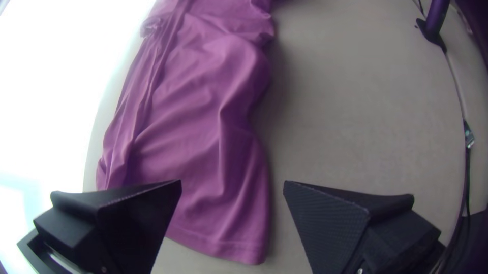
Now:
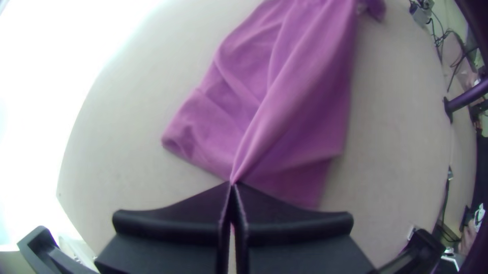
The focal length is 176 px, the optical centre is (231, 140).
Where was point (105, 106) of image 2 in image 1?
[91, 182]
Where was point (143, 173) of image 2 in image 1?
hidden
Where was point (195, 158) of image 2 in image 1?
hidden
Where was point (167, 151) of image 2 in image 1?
hidden
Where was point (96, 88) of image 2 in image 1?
[86, 170]
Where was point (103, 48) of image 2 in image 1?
[85, 137]
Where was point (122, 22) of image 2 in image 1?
[90, 112]
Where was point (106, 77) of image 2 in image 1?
[89, 161]
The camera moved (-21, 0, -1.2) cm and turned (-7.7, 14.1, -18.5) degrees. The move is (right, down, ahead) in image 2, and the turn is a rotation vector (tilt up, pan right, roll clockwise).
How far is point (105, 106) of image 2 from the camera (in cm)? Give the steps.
Match in image 1: (91, 182)
Lens distortion: too large to triangulate
Depth by eye ≈ 24.7 cm
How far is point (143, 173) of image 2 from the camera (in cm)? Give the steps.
Match in image 1: hidden, so can't triangulate
Depth by eye ≈ 21.3 cm
